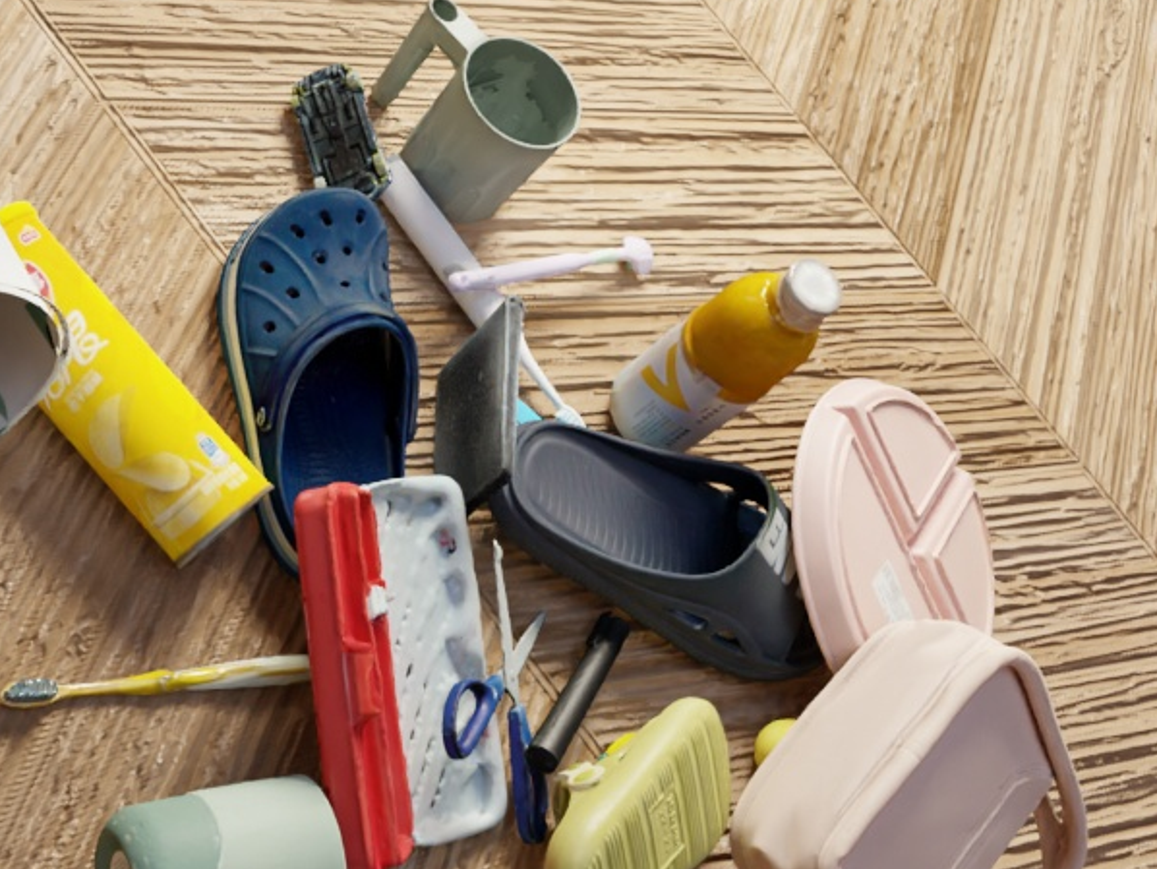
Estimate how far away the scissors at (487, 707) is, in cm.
99.8
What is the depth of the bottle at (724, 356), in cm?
109.2
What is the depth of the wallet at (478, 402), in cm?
105.5
